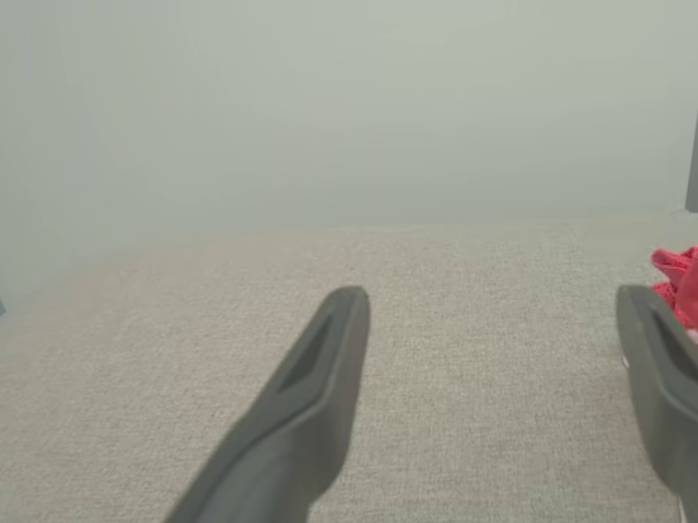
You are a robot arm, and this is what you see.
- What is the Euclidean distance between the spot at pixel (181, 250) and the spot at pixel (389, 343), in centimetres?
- approximately 21.7 centimetres
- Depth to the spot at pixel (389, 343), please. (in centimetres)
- approximately 34.2 centimetres
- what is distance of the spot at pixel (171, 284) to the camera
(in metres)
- approximately 0.449 metres
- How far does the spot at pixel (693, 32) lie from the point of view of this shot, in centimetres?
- approximately 61.9 centimetres
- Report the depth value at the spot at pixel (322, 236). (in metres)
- approximately 0.490 metres
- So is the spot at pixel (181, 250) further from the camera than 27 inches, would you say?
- no
